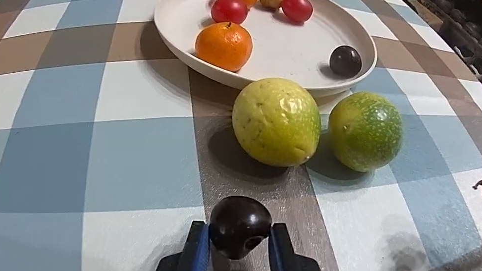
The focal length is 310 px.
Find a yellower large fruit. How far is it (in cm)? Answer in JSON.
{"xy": [276, 122], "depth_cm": 14.9}
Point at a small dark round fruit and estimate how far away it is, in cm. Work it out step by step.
Position in the image: (240, 233)
Edge pixels: (213, 245), (261, 203)
Apparent span = sqrt((261 - 213)^2 + (245 - 203)^2) = 64 px
Actual span ≈ 2.6 cm
Distance = focal length * actual span / apparent span = 310 * 2.6 / 64 = 12.6 cm
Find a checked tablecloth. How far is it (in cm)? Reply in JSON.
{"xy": [49, 139], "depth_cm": 17.0}
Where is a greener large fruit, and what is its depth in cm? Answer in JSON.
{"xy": [366, 132], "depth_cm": 15.7}
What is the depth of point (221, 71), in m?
0.186
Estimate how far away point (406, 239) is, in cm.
16.5
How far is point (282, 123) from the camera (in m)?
0.149
